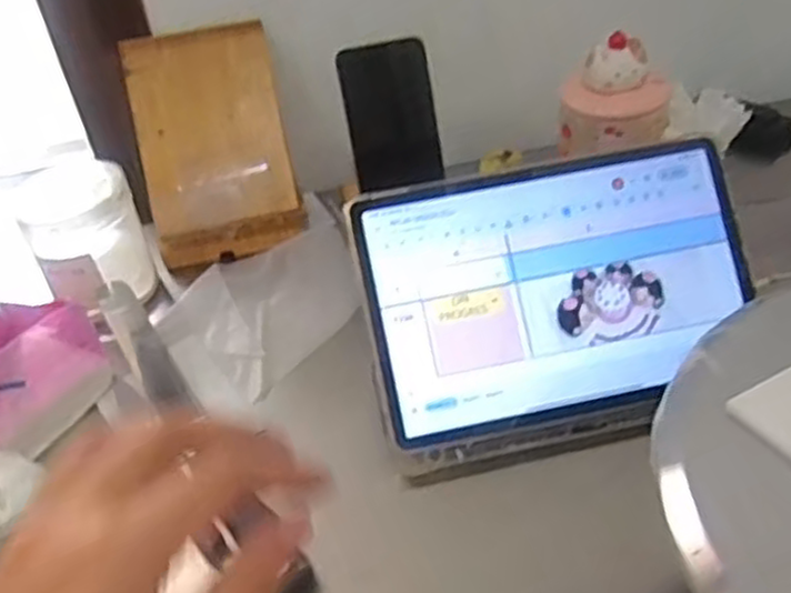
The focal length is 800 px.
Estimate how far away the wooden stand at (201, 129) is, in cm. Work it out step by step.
Edge pixels: (190, 30), (238, 256)
Real size ≈ 20.7 cm
Size in the image = √((238 - 190)² + (256 - 30)²) = 231 px
Distance = focal length × real size / size in the image = 800 × 20.7 / 231 = 71.7 cm
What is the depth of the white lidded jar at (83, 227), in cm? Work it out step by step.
Edge pixels: (50, 168), (95, 308)
Real size ≈ 12.0 cm
Size in the image = √((95 - 50)² + (308 - 168)²) = 147 px
Distance = focal length × real size / size in the image = 800 × 12.0 / 147 = 65.3 cm
